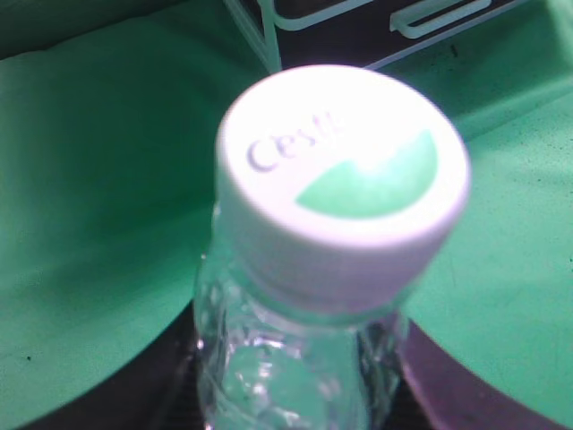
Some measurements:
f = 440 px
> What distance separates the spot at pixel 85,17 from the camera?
Depth: 21.5 inches.
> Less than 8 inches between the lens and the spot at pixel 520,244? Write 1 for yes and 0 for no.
0
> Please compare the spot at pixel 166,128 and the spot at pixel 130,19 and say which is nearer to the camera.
It's the spot at pixel 166,128.
